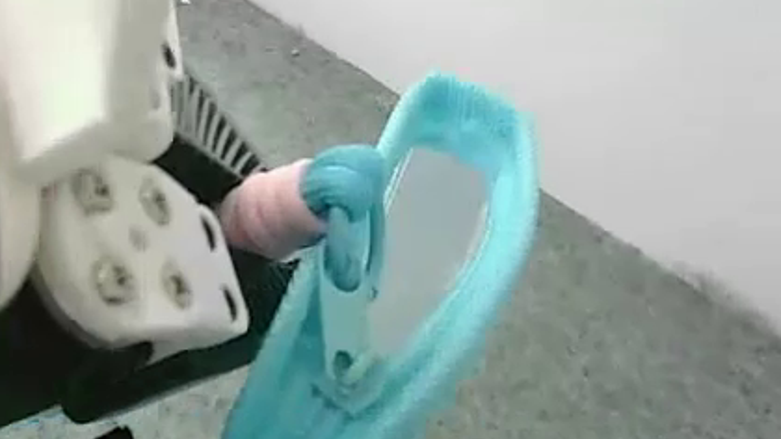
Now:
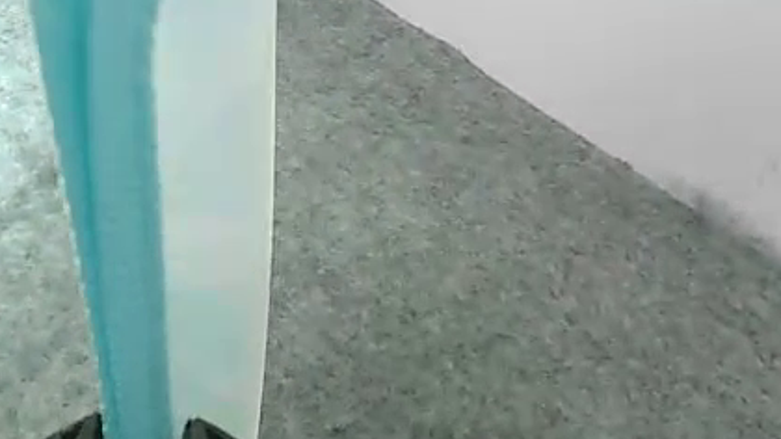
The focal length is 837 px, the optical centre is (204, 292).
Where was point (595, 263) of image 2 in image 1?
[608, 327]
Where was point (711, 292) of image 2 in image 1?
[710, 357]
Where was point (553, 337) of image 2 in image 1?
[571, 387]
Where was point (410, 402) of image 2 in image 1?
[446, 432]
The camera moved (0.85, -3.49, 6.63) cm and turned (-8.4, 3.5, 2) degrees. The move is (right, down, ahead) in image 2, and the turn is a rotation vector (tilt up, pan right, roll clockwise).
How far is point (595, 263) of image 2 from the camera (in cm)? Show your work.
Match in image 1: (608, 327)
Lens distortion: small
Corrected for the turn = (608, 327) rotated by (8.4, -3.5, -2) degrees = (548, 192)
Shift in y = 192 − 263 = -71 px
Pixels from centre = 192 − 292 = -100 px
Depth = (focal length × move down − pixels from centre × move ahead) / shift = (837 × (-3.49) − (-100) × 6.63) / (-71) = (-2921.13 − (-663)) / (-71) = -2258.13 / (-71) = 31.8 cm
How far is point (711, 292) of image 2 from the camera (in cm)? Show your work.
Match in image 1: (710, 357)
Lens distortion: small
Corrected for the turn = (710, 357) rotated by (8.4, -3.5, -2) degrees = (643, 218)
Shift in y = 218 − 292 = -74 px
Pixels from centre = 218 − 292 = -74 px
Depth = (focal length × move down − pixels from centre × move ahead) / shift = (837 × (-3.49) − (-74) × 6.63) / (-74) = (-2921.13 − (-490.62)) / (-74) = -2430.51 / (-74) = 32.8 cm
